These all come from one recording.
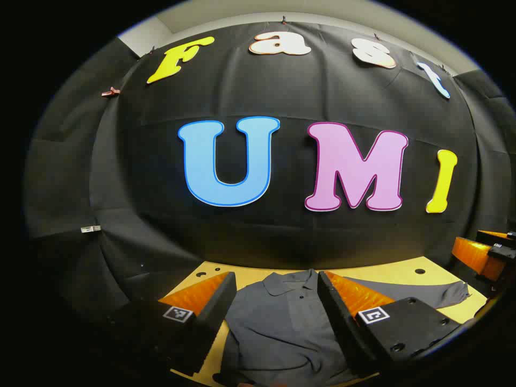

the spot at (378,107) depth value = 406 mm.
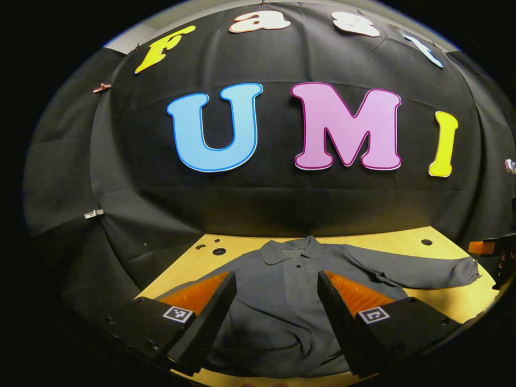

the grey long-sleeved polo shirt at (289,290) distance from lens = 360 mm.
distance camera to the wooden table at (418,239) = 427 mm.
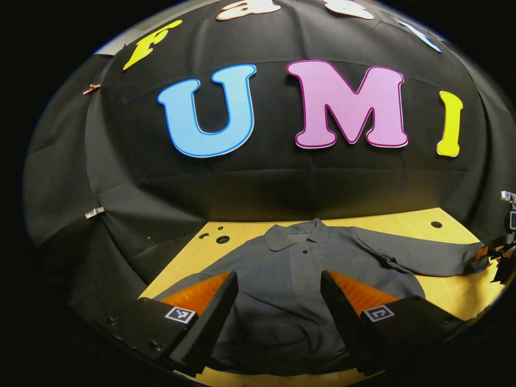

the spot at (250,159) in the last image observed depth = 505 mm.
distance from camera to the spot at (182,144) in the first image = 539 mm.
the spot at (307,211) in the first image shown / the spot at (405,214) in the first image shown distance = 377 mm.
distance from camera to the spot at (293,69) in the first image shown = 438 mm.
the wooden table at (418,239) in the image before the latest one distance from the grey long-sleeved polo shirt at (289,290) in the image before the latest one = 556 mm.
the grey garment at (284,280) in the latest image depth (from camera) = 357 mm.
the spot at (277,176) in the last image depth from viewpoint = 521 mm.
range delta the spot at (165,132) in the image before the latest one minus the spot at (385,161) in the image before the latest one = 129 mm.
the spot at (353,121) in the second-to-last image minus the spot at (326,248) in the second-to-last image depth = -131 mm.
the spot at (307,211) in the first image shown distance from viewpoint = 518 mm.
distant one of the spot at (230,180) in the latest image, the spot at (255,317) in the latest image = The spot at (230,180) in the latest image.
